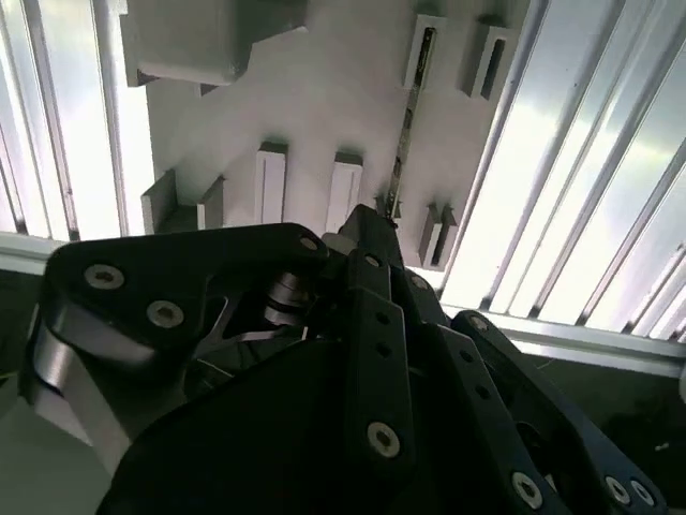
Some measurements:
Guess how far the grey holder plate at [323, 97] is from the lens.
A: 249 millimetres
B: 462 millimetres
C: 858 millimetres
A

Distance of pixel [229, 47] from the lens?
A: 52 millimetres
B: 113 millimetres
B

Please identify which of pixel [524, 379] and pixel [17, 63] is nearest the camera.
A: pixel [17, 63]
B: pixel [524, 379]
B

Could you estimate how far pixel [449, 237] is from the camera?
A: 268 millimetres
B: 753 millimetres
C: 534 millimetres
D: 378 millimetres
A

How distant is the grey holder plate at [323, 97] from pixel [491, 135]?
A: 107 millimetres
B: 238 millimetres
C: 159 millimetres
A

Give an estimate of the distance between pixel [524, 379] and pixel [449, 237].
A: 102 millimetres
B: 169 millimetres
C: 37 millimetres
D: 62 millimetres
B

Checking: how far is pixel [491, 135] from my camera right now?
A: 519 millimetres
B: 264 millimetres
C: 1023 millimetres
B

